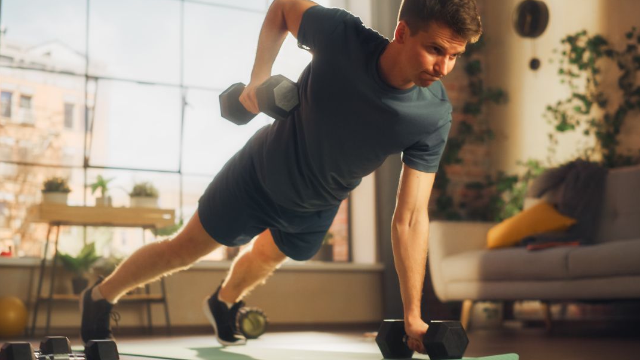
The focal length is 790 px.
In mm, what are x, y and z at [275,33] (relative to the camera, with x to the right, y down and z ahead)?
(-121, -397, 2130)

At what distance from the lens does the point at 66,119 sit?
204 inches

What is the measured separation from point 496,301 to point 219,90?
2.52 m

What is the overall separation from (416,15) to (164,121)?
12.7 ft

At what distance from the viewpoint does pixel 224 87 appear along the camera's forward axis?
5.64 m

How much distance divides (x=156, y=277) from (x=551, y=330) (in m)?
2.52

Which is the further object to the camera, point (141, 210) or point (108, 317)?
point (141, 210)

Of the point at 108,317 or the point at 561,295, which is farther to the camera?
the point at 561,295

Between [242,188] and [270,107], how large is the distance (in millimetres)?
382

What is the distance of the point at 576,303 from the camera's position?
4993mm

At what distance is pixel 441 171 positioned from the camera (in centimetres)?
581

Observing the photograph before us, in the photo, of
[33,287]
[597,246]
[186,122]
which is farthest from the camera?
[186,122]

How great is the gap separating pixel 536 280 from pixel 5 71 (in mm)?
3495

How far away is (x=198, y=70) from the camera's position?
560cm

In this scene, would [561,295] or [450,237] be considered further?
[450,237]

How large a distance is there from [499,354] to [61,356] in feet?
4.27

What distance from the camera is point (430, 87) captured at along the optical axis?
6.71ft

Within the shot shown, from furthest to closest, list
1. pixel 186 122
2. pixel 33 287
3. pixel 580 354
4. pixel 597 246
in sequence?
pixel 186 122 → pixel 33 287 → pixel 597 246 → pixel 580 354

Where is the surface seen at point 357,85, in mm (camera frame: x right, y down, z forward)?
(93, -233, 1953)

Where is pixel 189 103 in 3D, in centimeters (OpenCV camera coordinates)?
(-92, -54, 554)

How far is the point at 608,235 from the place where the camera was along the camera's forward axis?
14.4 ft

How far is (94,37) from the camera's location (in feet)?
17.4

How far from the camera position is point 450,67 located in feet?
6.03
